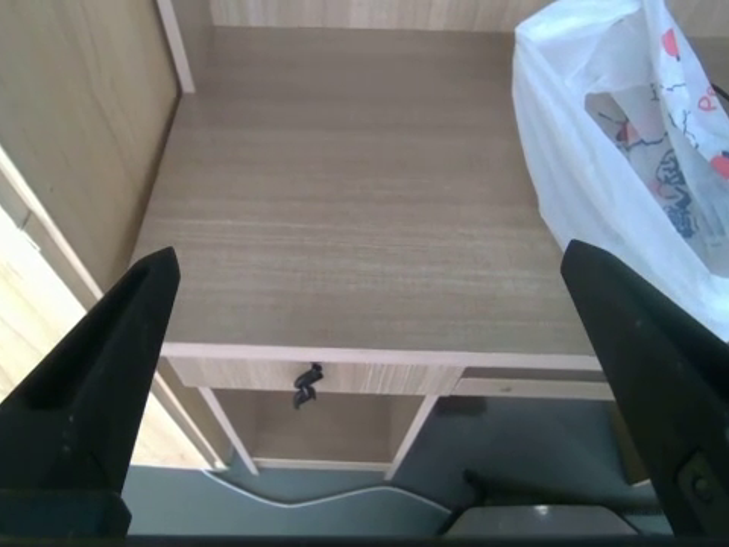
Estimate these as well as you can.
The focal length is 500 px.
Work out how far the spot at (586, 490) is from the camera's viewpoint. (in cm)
About 103.5 cm.
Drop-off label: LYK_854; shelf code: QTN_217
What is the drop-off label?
LYK_854
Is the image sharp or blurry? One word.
Blurry
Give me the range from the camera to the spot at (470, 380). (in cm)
About 51.5 cm.
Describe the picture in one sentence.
Two dark gripper fingers frame a wood-grain desk with a white printed plastic bag on its right side and a drawer and open compartment below.
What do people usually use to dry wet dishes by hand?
A dish towel
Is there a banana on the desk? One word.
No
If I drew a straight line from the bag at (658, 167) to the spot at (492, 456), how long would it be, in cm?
About 70.9 cm.
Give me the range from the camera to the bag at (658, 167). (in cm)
About 53.9 cm.
